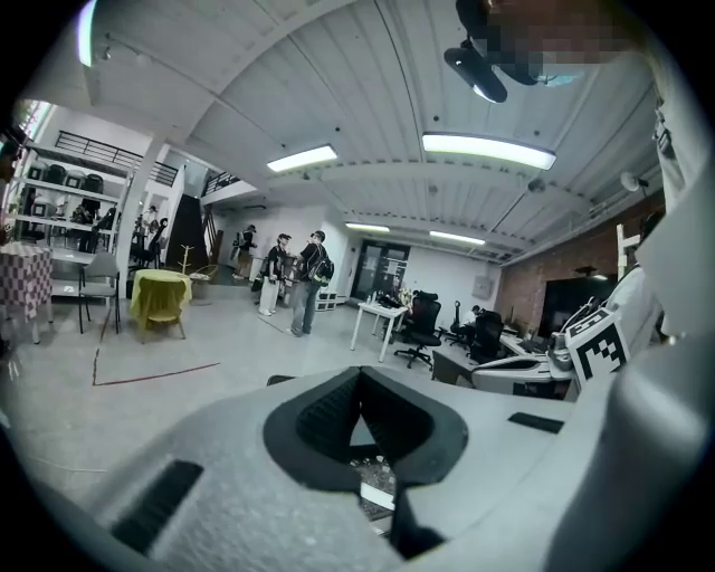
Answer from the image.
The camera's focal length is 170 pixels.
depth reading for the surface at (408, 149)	1.81 meters
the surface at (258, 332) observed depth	2.29 meters
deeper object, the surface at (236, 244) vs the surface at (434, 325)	the surface at (236, 244)
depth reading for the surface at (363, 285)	5.17 meters
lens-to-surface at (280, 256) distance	3.07 meters
